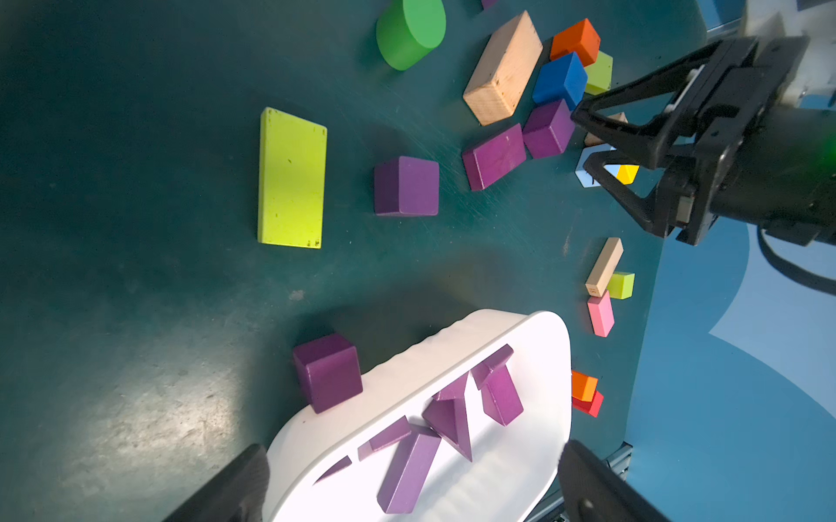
1. Is the width of the cube located at (328, 373) under 8 cm? True or false?
True.
2. Moving the cube located at (328, 373) toward the white storage bin located at (520, 451): is that a move to the left or to the right in this view?
Right.
3. In camera depth, does carrying the white storage bin located at (520, 451) to the cube located at (328, 373) take it farther from the lens or closer to the lens?
Closer.
